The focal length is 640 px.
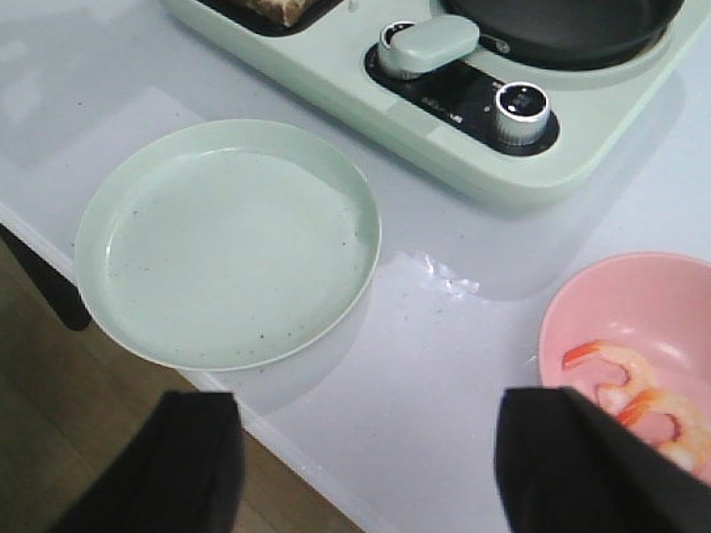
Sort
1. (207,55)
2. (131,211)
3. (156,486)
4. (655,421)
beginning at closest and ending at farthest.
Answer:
(156,486), (655,421), (131,211), (207,55)

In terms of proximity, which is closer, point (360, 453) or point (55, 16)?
point (360, 453)

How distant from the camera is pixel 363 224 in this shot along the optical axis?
41.1cm

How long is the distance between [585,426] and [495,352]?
0.287 m

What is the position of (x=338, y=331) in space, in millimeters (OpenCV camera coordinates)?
(-10, 39, 383)

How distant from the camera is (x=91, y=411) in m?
1.196

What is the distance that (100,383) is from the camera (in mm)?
1224

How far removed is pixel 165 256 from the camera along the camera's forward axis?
1.336ft

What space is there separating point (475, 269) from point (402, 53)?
5.45 inches

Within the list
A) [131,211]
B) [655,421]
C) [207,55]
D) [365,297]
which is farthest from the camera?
[207,55]

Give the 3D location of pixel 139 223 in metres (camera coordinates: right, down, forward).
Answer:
(-0.141, -0.028, 0.421)

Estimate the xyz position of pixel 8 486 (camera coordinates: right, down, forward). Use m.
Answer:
(-0.602, 0.382, 1.132)

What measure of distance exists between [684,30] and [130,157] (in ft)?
1.231

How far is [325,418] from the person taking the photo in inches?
14.03

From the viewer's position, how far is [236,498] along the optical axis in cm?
11.0

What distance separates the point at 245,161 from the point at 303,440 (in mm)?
198

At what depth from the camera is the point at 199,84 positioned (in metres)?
0.494

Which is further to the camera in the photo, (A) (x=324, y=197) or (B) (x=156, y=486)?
(A) (x=324, y=197)

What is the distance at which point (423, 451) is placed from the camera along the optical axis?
0.348m

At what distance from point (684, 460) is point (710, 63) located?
0.326m

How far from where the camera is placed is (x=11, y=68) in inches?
19.89

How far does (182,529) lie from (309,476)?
0.277 m

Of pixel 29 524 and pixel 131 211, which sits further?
pixel 29 524
